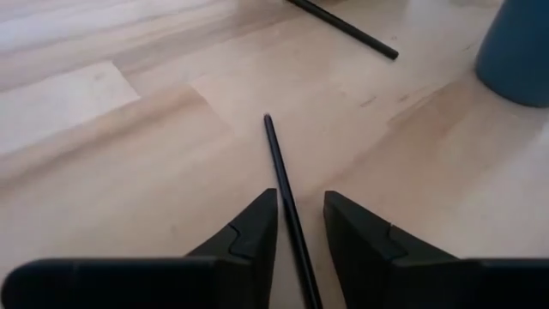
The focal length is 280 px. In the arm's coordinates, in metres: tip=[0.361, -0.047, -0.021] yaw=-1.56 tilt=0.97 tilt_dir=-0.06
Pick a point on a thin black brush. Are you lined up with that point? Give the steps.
Thin black brush: pixel (276, 154)
Where the gripper would land if it went straight down: (302, 205)
Error right in the picture ≈ -0.011 m
Error up in the picture ≈ 0.021 m
Picture right, in the arm's axes = (cos(yaw), sin(yaw)) = (cos(-1.56), sin(-1.56)) = (0.011, -1.000)
Picture up, in the arm's axes = (-sin(yaw), cos(yaw)) = (1.000, 0.011)
Move = error right * picture right + error up * picture up = -0.011 * (0.011, -1.000) + 0.021 * (1.000, 0.011) = (0.021, 0.011) m
Target = tip + move = (0.361, -0.047) + (0.021, 0.011) = (0.382, -0.036) m
Distance to move = sqrt(0.021^2 + 0.011^2) = 0.024 m
Lined up (within 0.02 m)? 0.024 >= 0.02, so no
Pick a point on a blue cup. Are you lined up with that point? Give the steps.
Blue cup: pixel (519, 51)
Where the gripper would land if it went straight down: (302, 205)
Error right in the picture ≈ 0.114 m
Error up in the picture ≈ 0.080 m
Picture right, in the arm's axes = (cos(yaw), sin(yaw)) = (cos(-1.56), sin(-1.56)) = (0.011, -1.000)
Picture up, in the arm's axes = (-sin(yaw), cos(yaw)) = (1.000, 0.011)
Move = error right * picture right + error up * picture up = 0.114 * (0.011, -1.000) + 0.080 * (1.000, 0.011) = (0.081, -0.113) m
Target = tip + move = (0.361, -0.047) + (0.081, -0.113) = (0.442, -0.160) m
Distance to move = sqrt(0.081^2 + (-0.113)^2) = 0.139 m
Lined up (within 0.02 m)? 0.139 >= 0.02, so no
